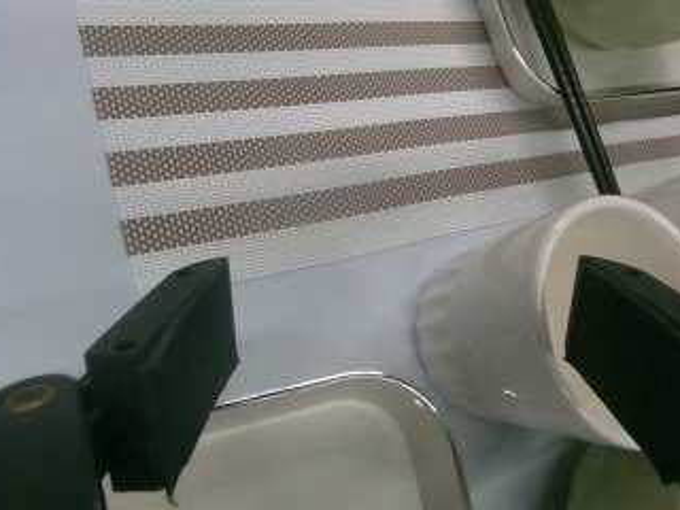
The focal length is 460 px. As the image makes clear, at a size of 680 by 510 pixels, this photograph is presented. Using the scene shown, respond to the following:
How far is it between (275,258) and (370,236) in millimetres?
36

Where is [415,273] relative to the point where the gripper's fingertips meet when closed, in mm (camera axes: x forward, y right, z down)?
(58, 14, -1)

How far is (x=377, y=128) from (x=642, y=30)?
120 millimetres

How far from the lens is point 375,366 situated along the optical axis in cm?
15.8

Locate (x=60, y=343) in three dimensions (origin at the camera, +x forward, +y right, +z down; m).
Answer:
(0.132, -0.079, 0.025)

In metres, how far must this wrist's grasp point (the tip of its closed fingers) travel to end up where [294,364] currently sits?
0.06

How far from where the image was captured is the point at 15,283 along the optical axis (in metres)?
0.13

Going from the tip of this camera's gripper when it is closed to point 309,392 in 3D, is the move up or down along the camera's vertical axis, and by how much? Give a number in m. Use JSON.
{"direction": "down", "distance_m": 0.031}

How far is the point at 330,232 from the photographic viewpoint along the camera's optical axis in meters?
0.16

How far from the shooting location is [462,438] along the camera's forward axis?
0.16m

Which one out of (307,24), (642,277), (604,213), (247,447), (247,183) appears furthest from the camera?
(307,24)

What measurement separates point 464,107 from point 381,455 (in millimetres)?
142

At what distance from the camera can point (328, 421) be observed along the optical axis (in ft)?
0.47

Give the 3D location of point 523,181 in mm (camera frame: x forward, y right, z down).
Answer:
(196, 79, -32)

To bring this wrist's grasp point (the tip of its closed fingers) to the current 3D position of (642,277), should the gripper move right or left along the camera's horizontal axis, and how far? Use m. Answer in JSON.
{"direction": "right", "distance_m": 0.043}

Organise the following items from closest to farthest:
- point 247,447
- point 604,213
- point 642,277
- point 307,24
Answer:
point 642,277 → point 604,213 → point 247,447 → point 307,24

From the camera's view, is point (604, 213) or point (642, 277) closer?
point (642, 277)

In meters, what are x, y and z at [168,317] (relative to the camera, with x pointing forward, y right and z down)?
(0.074, -0.027, 0.010)

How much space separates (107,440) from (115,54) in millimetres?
135

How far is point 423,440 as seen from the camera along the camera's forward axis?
142 mm

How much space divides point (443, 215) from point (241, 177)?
78 mm

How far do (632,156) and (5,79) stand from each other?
0.26 metres

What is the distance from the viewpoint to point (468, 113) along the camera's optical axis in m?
0.19

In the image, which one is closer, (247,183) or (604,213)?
(604,213)

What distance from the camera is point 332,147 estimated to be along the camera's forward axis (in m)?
0.17

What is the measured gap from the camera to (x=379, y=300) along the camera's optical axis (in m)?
0.16

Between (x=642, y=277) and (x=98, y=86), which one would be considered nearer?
(x=642, y=277)
